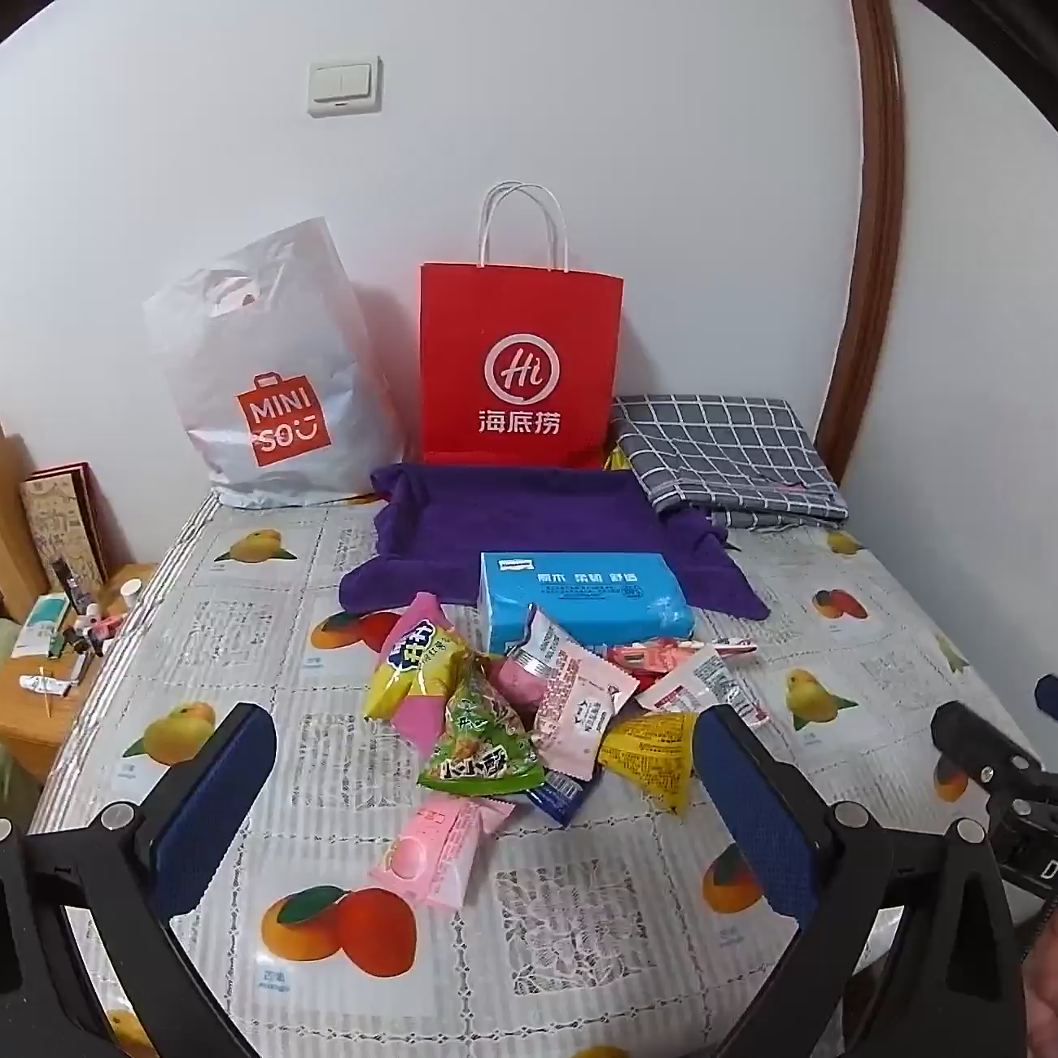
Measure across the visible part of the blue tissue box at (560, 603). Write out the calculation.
True span ≈ 15.7 cm
Endpoints: (479, 603), (686, 603)
Span in the image = 686 − 479 = 207 px
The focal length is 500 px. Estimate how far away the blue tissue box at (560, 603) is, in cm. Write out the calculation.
Distance = focal length × true span / span in the image = 500 × 15.7 / 207 = 37.9 cm
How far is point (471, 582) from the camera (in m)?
0.426
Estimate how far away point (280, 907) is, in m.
0.208
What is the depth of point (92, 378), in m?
0.548
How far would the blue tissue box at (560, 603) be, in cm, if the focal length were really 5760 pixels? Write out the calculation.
Distance = focal length × true span / span in the image = 5760 × 15.7 / 207 = 436.9 cm
